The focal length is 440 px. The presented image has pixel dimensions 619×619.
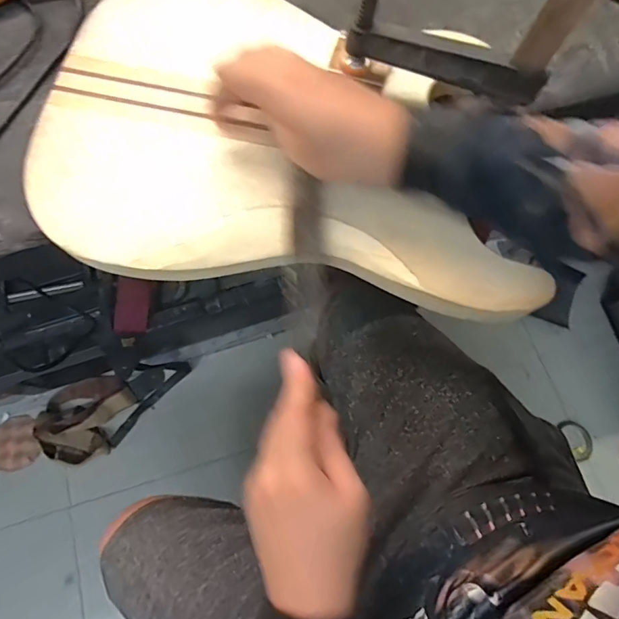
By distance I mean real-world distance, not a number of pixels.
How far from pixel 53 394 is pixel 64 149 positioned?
89.9cm

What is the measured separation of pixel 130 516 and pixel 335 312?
36.5cm

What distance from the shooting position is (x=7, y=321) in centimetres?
76.7

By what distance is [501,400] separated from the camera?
52.8 centimetres

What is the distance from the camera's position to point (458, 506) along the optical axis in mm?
424

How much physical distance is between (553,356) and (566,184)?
3.310 ft

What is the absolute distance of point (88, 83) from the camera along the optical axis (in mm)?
387

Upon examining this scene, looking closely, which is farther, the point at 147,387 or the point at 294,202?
the point at 147,387

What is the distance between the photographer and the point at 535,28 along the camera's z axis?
317mm

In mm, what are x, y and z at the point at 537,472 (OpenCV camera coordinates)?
(246, 176, 477)

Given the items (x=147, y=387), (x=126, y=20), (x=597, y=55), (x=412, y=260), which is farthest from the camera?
(x=147, y=387)

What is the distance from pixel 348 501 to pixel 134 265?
0.24 meters

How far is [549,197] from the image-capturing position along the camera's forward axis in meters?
0.30

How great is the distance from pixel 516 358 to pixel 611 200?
3.171 feet

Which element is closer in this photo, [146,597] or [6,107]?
[6,107]

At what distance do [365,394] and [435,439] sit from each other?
0.10 meters

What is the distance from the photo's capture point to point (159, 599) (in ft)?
1.58

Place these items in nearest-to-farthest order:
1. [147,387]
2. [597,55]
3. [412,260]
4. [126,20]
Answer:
1. [412,260]
2. [126,20]
3. [597,55]
4. [147,387]

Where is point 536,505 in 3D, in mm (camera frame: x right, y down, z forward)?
(199, 171, 388)

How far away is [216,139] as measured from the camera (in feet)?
1.23

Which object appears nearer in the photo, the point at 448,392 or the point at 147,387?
the point at 448,392

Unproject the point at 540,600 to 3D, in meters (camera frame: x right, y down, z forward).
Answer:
(0.139, 0.175, 0.268)

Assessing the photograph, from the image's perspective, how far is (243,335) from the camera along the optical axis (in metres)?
1.12
